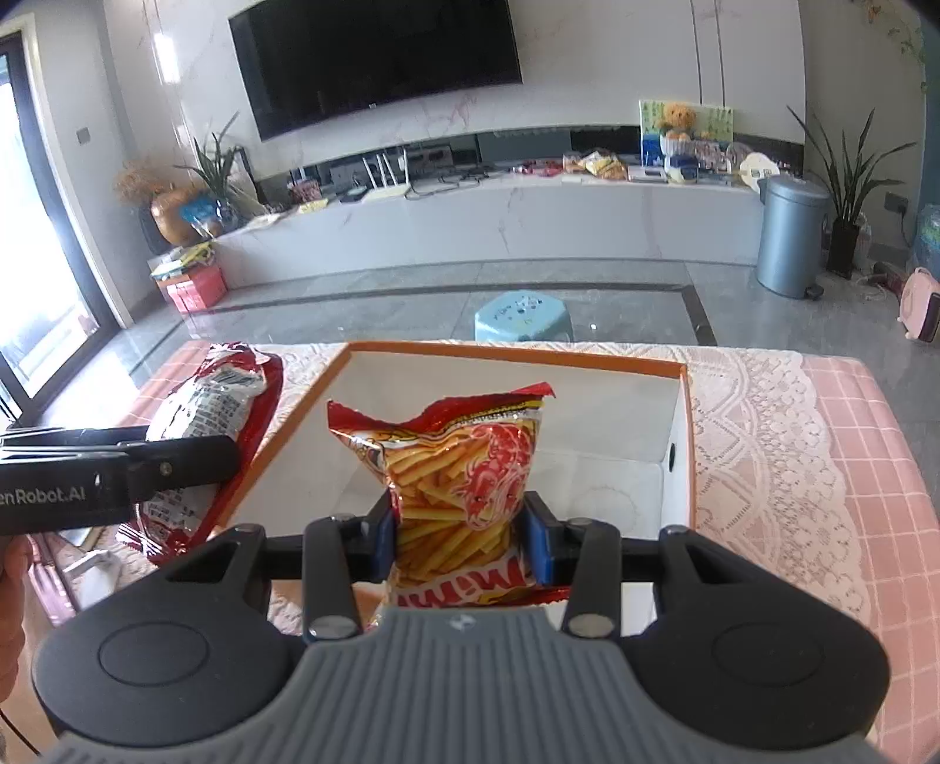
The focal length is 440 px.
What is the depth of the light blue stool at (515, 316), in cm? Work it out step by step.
Physical span ~ 24.2 cm
Edge pixels: (474, 317), (569, 315)
Span in the image = sqrt((569 - 474)**2 + (317 - 315)**2) = 95 px
Depth = focal length * physical span / span in the image = 440 * 24.2 / 95 = 112.1 cm
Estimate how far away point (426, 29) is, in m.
1.220
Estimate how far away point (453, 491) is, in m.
0.120
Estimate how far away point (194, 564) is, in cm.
7.2
